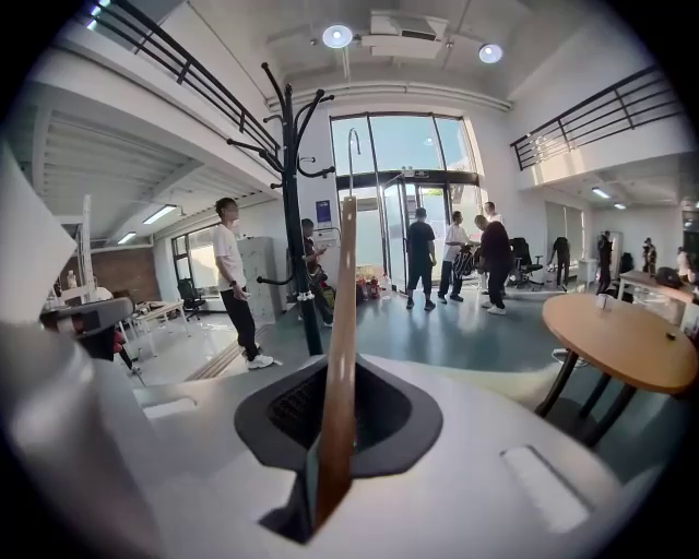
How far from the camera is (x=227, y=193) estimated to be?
2777 mm

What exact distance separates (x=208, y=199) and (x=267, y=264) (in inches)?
78.28

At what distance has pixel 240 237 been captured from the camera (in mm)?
3332

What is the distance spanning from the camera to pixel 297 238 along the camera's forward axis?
1.570 ft

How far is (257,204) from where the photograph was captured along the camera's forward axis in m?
3.252

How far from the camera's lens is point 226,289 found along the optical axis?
1.383 meters

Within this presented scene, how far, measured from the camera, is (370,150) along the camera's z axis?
319.2cm

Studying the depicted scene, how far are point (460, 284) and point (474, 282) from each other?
1.216 meters

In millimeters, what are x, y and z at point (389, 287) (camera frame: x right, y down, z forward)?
(793, 265, 3189)

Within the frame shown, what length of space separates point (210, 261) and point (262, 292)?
216.7 cm

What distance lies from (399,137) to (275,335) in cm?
472.0

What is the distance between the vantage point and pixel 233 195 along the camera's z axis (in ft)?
9.758

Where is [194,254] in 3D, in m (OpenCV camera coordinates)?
(-4.322, -0.541, 3.638)

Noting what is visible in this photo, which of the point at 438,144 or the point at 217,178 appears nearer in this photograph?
the point at 217,178

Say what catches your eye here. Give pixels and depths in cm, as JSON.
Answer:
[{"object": "rack", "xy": [292, 218], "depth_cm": 46.6}]

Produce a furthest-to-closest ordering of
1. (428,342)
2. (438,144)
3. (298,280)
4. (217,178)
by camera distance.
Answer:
1. (438,144)
2. (217,178)
3. (428,342)
4. (298,280)

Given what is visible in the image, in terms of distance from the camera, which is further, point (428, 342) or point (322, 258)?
point (322, 258)

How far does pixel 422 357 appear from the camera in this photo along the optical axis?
147.5cm
